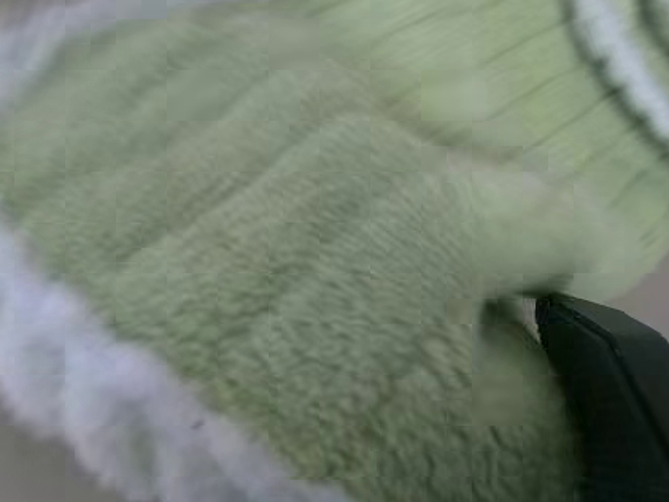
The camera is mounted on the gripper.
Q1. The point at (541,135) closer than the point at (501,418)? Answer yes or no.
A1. no

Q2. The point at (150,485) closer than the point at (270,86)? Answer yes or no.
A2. yes

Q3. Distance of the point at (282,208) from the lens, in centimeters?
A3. ~7.1 centimetres

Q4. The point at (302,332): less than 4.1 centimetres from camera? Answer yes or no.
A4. no

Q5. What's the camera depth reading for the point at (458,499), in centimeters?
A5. ~6.2 centimetres

